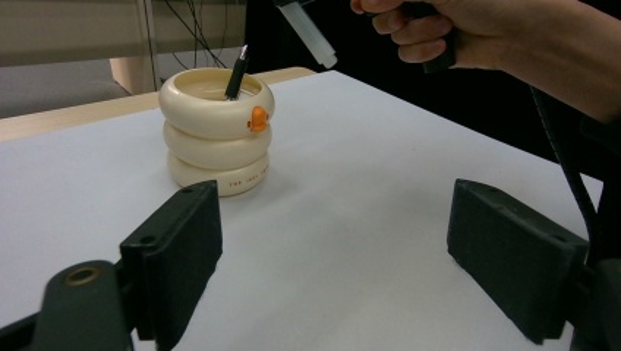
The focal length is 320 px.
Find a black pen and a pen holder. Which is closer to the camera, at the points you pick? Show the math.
Black pen: at (233, 84), depth: about 29.9 cm
Pen holder: at (216, 127), depth: about 26.2 cm
Comparison: 26.2 < 29.9
Answer: pen holder
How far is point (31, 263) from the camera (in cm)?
22.4
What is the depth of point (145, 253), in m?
0.064
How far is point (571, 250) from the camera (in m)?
0.065
